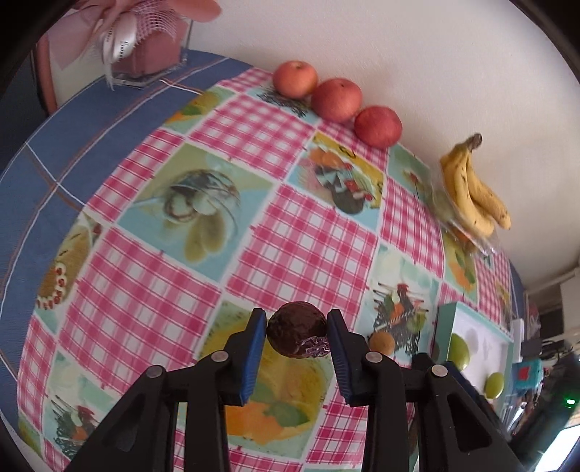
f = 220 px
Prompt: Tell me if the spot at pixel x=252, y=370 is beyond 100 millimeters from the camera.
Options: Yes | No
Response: No

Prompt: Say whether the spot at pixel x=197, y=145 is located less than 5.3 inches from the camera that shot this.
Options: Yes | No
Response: No

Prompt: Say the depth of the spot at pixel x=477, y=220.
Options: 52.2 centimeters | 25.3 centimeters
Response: 25.3 centimeters

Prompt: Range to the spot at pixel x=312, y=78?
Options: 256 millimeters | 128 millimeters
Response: 256 millimeters

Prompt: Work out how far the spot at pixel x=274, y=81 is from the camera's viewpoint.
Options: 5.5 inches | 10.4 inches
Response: 10.4 inches

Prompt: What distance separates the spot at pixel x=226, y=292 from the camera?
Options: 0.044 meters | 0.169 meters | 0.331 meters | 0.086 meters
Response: 0.169 meters

